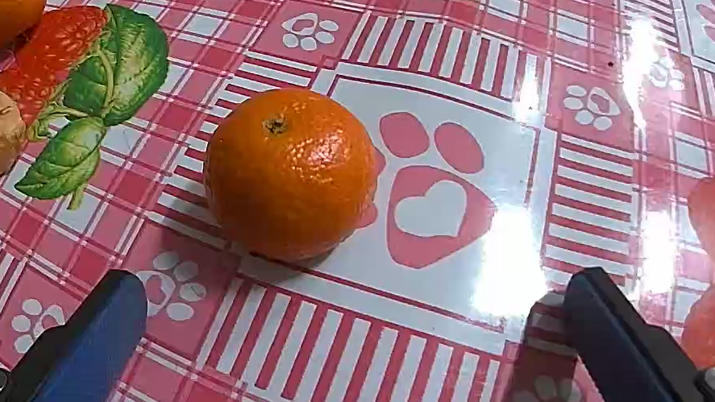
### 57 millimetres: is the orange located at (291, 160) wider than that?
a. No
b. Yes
a

